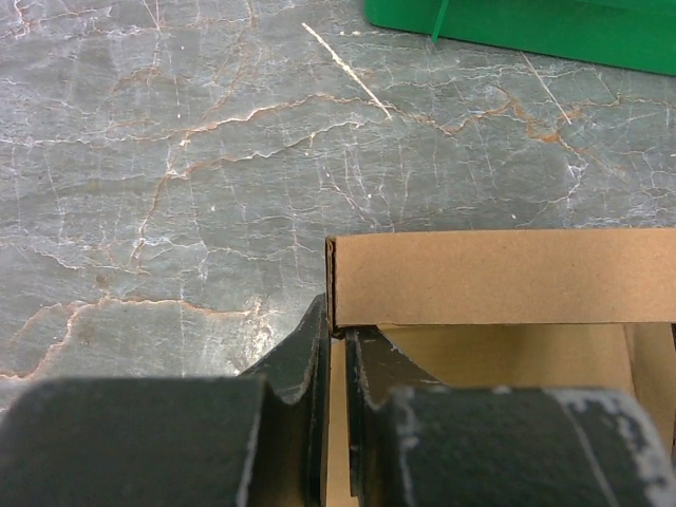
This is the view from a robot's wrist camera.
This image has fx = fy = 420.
Operator: From point (450, 54), how far is point (183, 17)?
Options: 21.1 cm | 48.2 cm | 31.9 cm | 14.0 cm
Robot: 14.0 cm
Operator: Distance between point (437, 224) and point (282, 96) please
Options: 33.0 cm | 9.9 cm | 60.0 cm | 18.1 cm
Robot: 9.9 cm
Operator: Is point (450, 54) more distant from the camera than 50 cm?
Options: No | Yes
Robot: No
Operator: Kindly provide the distance between point (636, 369) and point (419, 200).
Options: 12.3 cm | 22.6 cm
Robot: 12.3 cm
Operator: Estimate depth: point (326, 130).
Options: 6.7 cm | 20.3 cm | 35.2 cm | 11.7 cm
Robot: 20.3 cm
Operator: Which one is more distant from the lens: point (636, 369) or point (183, 17)?
Options: point (183, 17) | point (636, 369)
Robot: point (183, 17)
